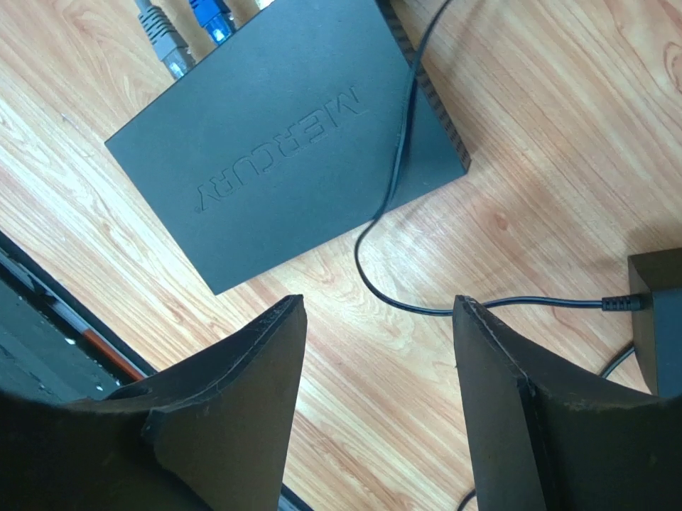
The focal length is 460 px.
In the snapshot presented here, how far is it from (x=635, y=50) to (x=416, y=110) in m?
0.092

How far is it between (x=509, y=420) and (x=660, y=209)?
17.0 cm

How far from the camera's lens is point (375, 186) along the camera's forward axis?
0.675 feet

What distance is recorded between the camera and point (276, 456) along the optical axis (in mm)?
111

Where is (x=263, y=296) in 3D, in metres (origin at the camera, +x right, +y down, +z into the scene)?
(-0.047, 0.025, 0.289)

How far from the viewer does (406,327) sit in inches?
10.38

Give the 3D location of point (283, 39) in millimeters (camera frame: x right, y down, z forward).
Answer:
(-24, -91, 194)

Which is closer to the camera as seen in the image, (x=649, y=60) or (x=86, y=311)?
(x=649, y=60)

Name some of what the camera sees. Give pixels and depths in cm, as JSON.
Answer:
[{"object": "switch", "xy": [283, 138], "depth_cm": 21.2}, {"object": "grey plug", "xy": [160, 24], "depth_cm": 21.3}]

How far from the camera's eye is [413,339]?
265 mm

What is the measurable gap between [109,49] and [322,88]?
13.8 centimetres

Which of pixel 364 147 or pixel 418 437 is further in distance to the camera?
pixel 418 437

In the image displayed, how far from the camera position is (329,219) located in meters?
0.222

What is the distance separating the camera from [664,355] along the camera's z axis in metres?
0.176

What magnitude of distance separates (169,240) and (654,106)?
270 millimetres

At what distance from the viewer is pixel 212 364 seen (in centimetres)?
9.2

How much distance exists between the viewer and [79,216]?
12.34 inches

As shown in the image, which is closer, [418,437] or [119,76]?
[119,76]
